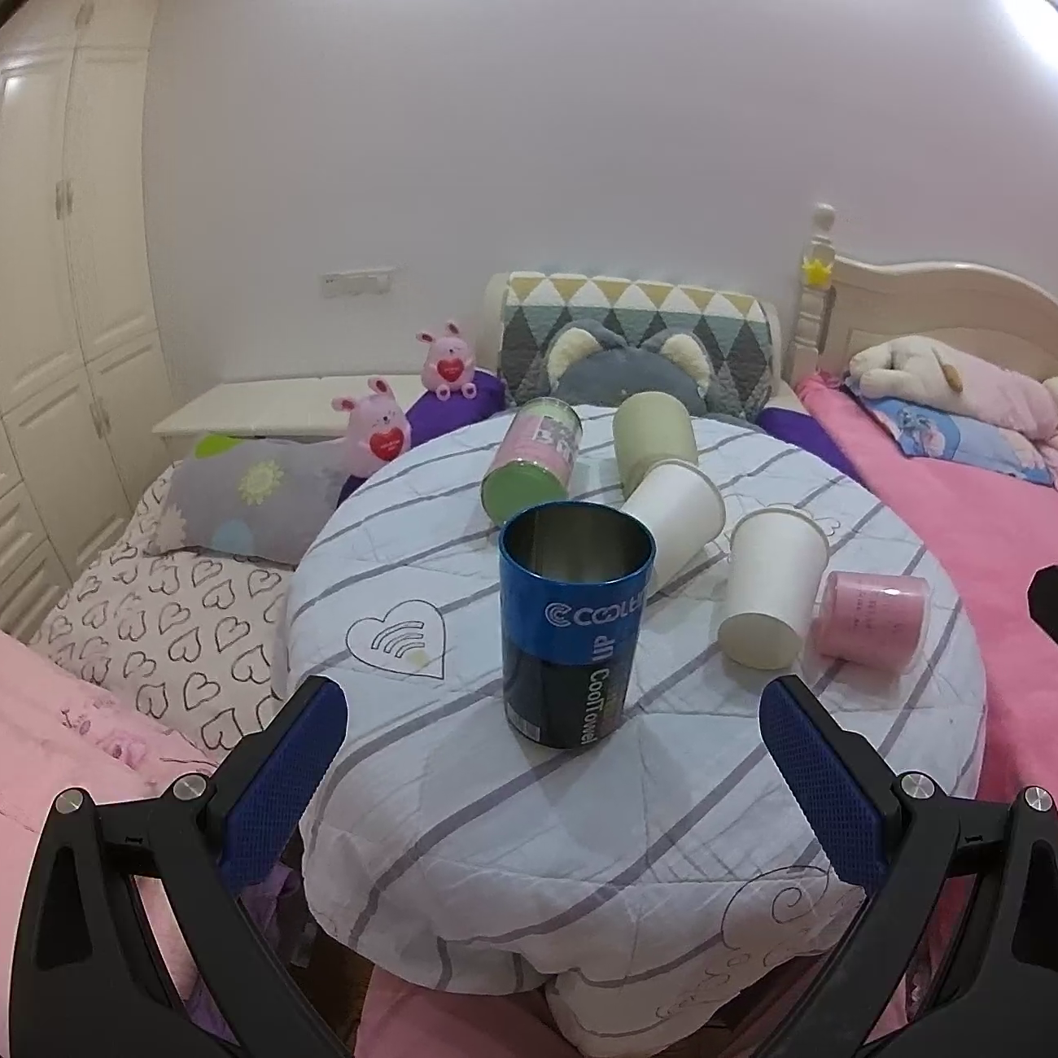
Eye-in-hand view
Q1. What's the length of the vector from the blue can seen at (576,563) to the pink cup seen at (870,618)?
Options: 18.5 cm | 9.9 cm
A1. 18.5 cm

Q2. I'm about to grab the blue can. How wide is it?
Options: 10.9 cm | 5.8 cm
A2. 5.8 cm

